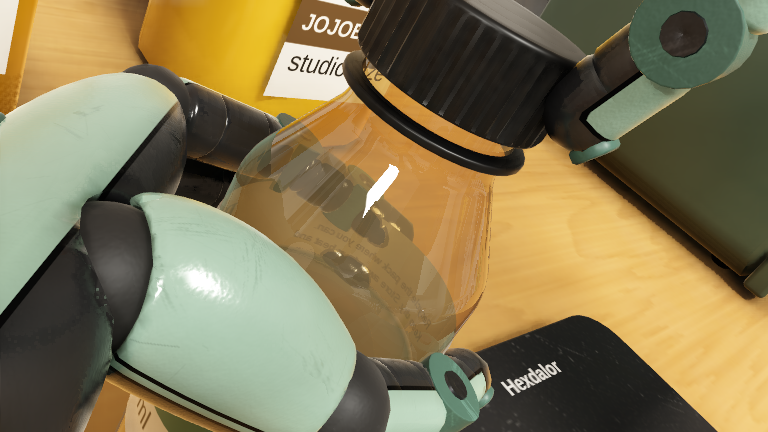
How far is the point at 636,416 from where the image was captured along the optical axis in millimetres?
280

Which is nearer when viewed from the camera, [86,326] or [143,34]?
[86,326]

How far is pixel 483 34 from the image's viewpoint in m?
0.093

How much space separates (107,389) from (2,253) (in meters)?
0.150

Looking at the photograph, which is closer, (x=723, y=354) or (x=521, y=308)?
(x=521, y=308)

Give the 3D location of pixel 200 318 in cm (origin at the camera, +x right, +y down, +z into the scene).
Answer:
(-2.1, 1.2, 7.6)

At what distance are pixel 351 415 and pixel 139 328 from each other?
3.3cm

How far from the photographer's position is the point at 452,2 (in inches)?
3.68

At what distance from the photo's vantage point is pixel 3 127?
3.24 inches

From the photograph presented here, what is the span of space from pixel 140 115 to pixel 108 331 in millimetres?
38

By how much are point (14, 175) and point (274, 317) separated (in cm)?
3.3

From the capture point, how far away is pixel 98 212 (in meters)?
0.076

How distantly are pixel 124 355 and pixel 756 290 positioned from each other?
528 millimetres

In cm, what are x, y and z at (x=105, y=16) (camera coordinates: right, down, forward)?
(-16.7, -12.0, 39.5)

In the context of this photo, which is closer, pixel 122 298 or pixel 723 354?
pixel 122 298

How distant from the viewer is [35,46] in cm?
33.2

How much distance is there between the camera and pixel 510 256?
0.386 m

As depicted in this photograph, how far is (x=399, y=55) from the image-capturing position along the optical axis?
0.326 ft

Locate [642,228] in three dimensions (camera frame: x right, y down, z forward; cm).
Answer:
(20.9, 1.0, 53.1)

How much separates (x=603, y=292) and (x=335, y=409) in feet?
1.130

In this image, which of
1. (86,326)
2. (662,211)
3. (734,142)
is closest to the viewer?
(86,326)

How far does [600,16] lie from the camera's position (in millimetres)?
568

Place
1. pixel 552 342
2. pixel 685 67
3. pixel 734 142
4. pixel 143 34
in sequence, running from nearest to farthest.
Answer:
pixel 685 67, pixel 552 342, pixel 143 34, pixel 734 142
